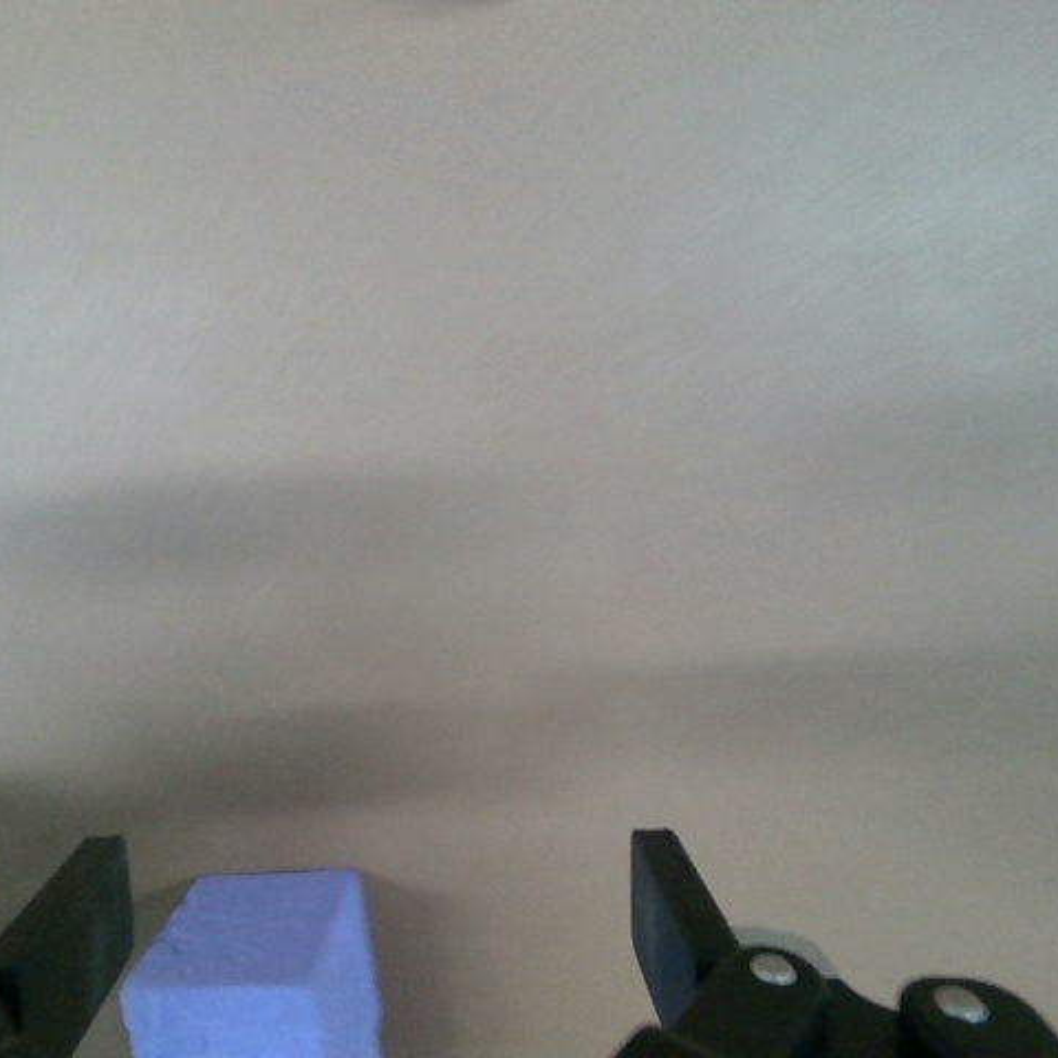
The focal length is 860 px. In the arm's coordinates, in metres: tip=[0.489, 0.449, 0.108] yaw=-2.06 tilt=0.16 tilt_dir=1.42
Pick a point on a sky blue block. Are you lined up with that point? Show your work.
Sky blue block: pixel (261, 970)
Going straight down, the gripper lands at: (458, 656)
Offset right in the image: about -0.052 m
Offset up in the image: about -0.080 m
Image right, in the arm's axes = (cos(yaw), sin(yaw)) = (cos(-2.06), sin(-2.06)) = (-0.470, -0.883)
Image up, in the arm's axes = (-sin(yaw), cos(yaw)) = (0.883, -0.470)
Move = offset right * image right + offset up * image up = -0.052 * (-0.470, -0.883) + (-0.080) * (0.883, -0.470) = (-0.046, 0.084) m
Target = tip + move = (0.489, 0.449) + (-0.046, 0.084) = (0.443, 0.533) m
Distance to move = sqrt((-0.046)^2 + 0.084^2) = 0.096 m
Lined up (within 0.02 m)? 0.096 >= 0.02, so no
